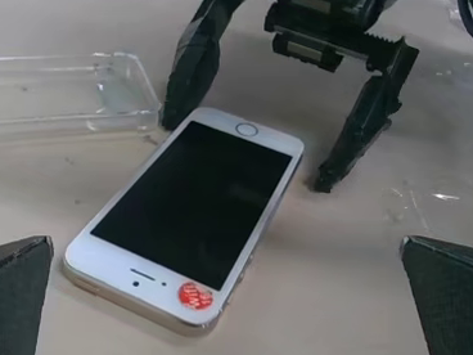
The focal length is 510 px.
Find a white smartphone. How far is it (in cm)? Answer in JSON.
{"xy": [166, 251], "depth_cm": 17.2}
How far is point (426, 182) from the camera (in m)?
0.220
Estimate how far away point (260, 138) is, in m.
0.227
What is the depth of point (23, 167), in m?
0.200
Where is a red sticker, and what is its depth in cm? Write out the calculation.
Position in the image: (197, 299)
Edges: (180, 289), (210, 305)
Apparent size = sqrt((210 - 180)^2 + (305 - 289)^2) = 34 px
Real size: about 1.1 cm
Depth = focal length * real size / apparent size = 510 * 1.1 / 34 = 16.5 cm
